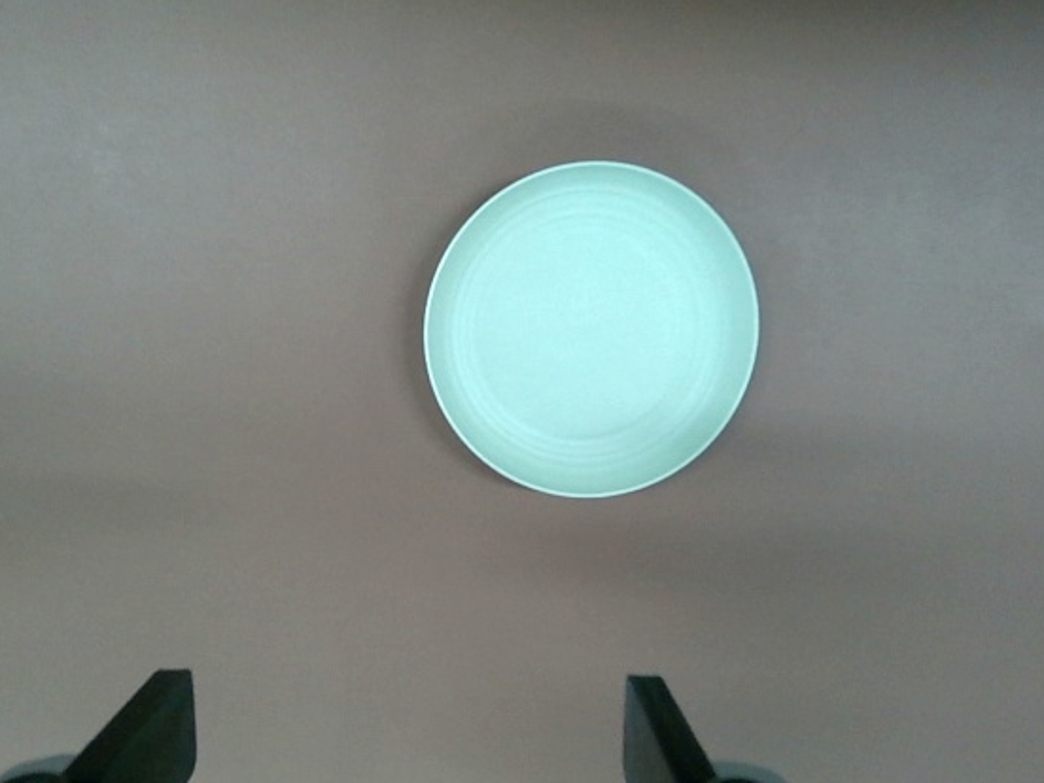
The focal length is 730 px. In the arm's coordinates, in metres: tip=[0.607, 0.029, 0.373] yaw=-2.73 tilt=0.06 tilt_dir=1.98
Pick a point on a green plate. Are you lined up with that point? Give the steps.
Green plate: at (592, 307)
Where the gripper would land: (444, 419)
Error right in the image: about 0.104 m
Error up in the image: about 0.079 m
Image right, in the arm's axes = (cos(yaw), sin(yaw)) = (cos(-2.73), sin(-2.73)) = (-0.916, -0.400)
Image up, in the arm's axes = (-sin(yaw), cos(yaw)) = (0.400, -0.916)
Move = error right * image right + error up * image up = 0.104 * (-0.916, -0.400) + 0.079 * (0.400, -0.916) = (-0.064, -0.114) m
Goal = tip + move = (0.607, 0.029) + (-0.064, -0.114) = (0.543, -0.085) m
Distance to move = sqrt((-0.064)^2 + (-0.114)^2) = 0.131 m
Lined up (within 0.02 m)? 0.131 >= 0.02, so no
